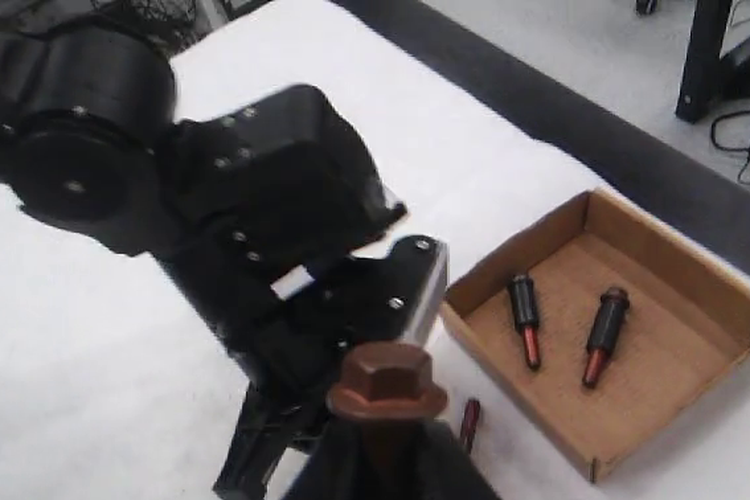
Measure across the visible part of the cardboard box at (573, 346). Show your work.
True size ≈ 16.3 cm
Endpoints: (514, 403), (683, 241)
Apparent size = sqrt((683 - 514)^2 + (403 - 241)^2) = 234 px
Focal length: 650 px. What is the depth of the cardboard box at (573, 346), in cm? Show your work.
Distance = focal length * true size / apparent size = 650 * 16.3 / 234 = 45.3 cm
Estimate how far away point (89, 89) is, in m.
0.24
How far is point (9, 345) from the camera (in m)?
0.58
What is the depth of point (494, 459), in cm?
43.0
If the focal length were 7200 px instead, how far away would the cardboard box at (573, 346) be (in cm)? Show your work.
Distance = focal length * true size / apparent size = 7200 * 16.3 / 234 = 501.5 cm
